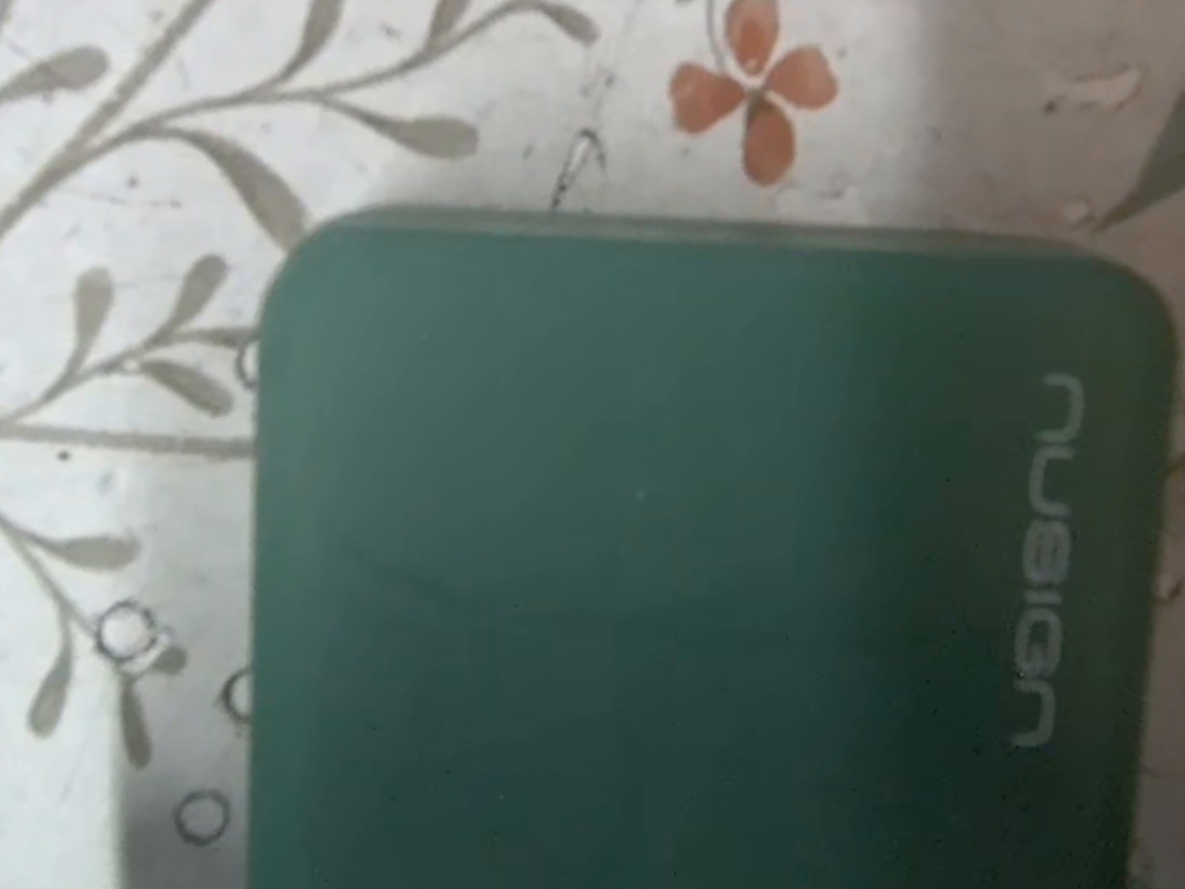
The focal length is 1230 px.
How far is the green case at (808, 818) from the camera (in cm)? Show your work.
Actual size ≈ 6.7 cm
Endpoints: (253, 799), (1127, 829)
Size in the image = √((1127 − 253)² + (829 − 799)²) = 875 px
Distance from the camera = focal length × actual size / size in the image = 1230 × 6.7 / 875 = 9.4 cm
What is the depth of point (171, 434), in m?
0.11
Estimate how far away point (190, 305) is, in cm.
10.9
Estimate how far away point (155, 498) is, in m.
0.11
